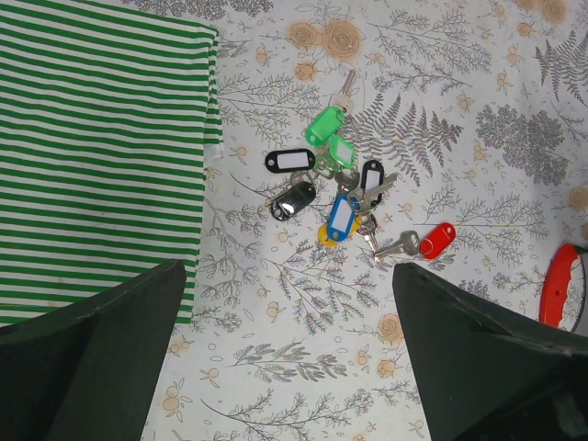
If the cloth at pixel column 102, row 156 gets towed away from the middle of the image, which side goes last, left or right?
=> right
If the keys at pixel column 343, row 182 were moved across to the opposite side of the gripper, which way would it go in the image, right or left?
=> left
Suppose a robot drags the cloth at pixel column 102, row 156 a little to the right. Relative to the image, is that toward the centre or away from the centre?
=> toward the centre
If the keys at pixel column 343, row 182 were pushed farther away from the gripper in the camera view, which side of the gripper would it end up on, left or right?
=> right
